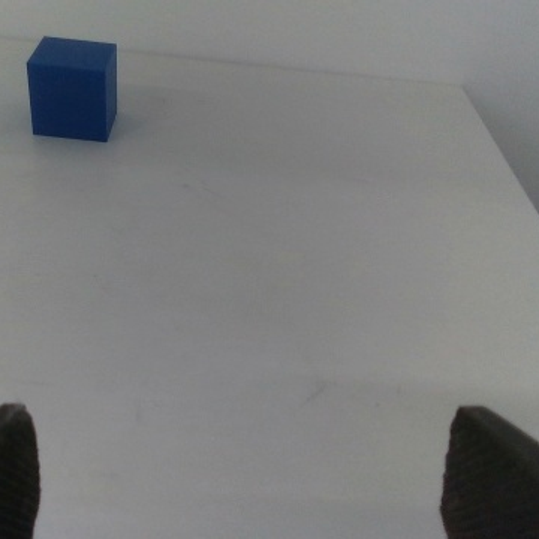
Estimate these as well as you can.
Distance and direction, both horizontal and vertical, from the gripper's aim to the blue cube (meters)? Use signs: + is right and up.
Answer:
(-0.10, 0.05)
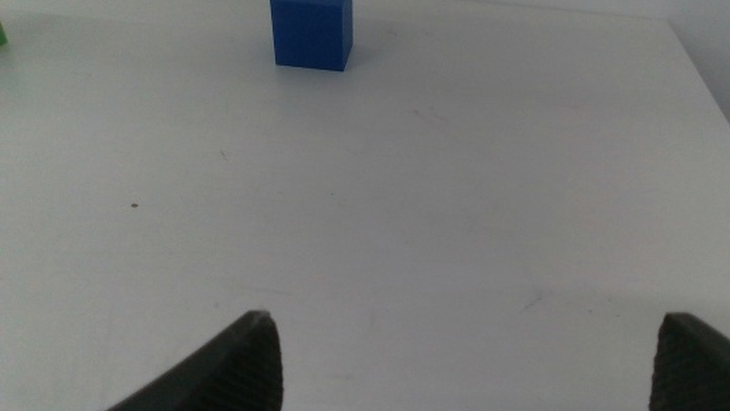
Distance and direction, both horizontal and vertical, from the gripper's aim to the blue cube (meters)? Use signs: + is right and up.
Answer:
(-0.10, 0.05)
